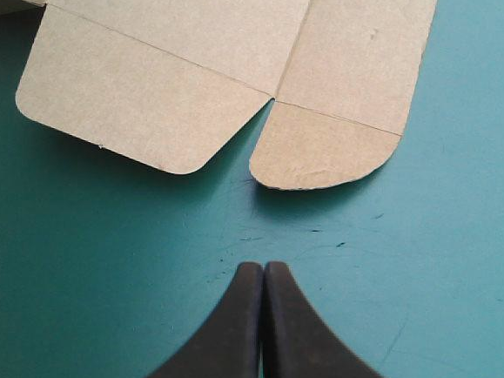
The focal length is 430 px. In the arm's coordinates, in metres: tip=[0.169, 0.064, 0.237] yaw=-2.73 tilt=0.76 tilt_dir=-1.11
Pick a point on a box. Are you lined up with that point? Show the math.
Box: at (242, 61)
Where the gripper would land if lowered straight down: (268, 328)
Offset right in the picture ≈ -0.021 m
Offset up in the picture ≈ 0.195 m
Picture right, in the arm's axes = (cos(yaw), sin(yaw)) = (cos(-2.73), sin(-2.73)) = (-0.916, -0.400)
Picture up, in the arm's axes = (-sin(yaw), cos(yaw)) = (0.400, -0.916)
Move = offset right × picture right + offset up × picture up = -0.021 × (-0.916, -0.400) + 0.195 × (0.400, -0.916) = (0.097, -0.170) m
Goal = tip + move = (0.169, 0.064) + (0.097, -0.170) = (0.266, -0.106) m
Distance to move = √(0.097² + (-0.170)²) = 0.196 m
Lined up (within 0.02 m)? 0.196 ≥ 0.02, so no
